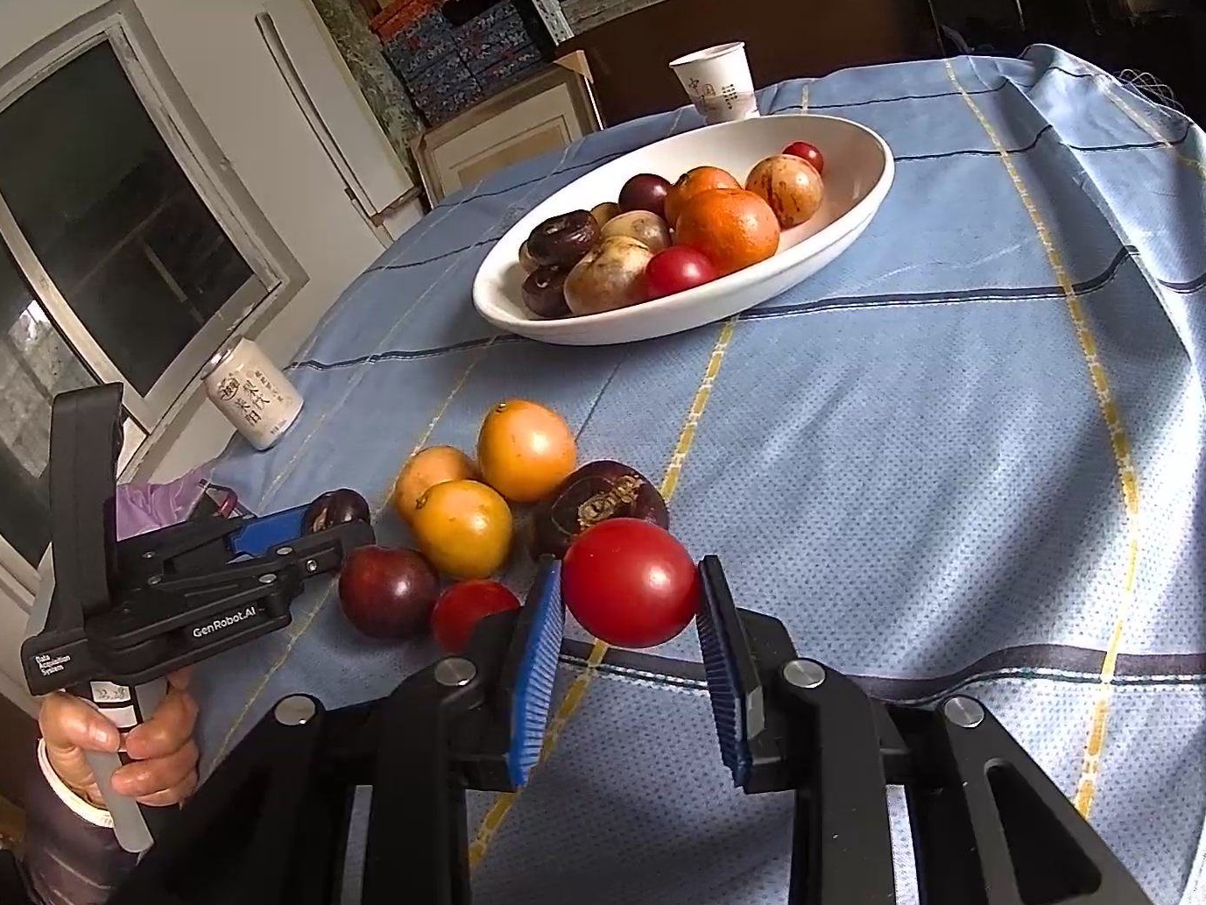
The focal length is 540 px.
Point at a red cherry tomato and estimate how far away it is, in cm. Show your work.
Pixel: (679, 266)
Edge pixels: (645, 279), (708, 258)
Apparent span = sqrt((708 - 645)**2 + (279 - 258)**2) = 66 px
True span ~ 2.8 cm
Depth = focal length * true span / apparent span = 540 * 2.8 / 66 = 22.9 cm
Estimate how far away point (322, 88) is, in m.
1.175
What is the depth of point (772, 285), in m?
0.208
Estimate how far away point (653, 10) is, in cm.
101.8
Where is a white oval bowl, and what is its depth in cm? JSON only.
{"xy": [858, 164], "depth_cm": 26.1}
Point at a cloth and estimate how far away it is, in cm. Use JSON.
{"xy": [1014, 456], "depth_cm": 13.9}
